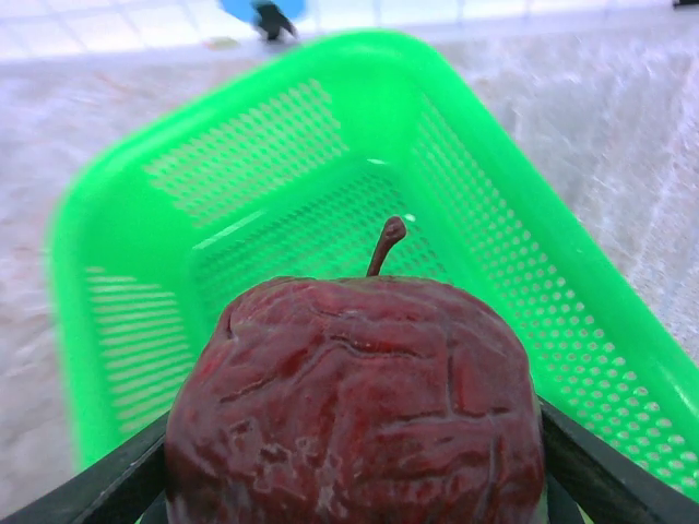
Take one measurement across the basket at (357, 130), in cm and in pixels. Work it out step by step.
Physical span ≈ 30.7 cm
Edges: (51, 239), (614, 269)
Span in the image = sqrt((614 - 51)^2 + (269 - 239)^2) = 564 px
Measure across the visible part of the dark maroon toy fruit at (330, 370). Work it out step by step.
Physical span ≈ 6.3 cm
Edges: (193, 370), (528, 370)
Span in the image = 528 - 193 = 335 px
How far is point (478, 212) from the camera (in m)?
0.253
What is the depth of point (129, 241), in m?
0.290
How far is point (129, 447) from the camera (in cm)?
6.9
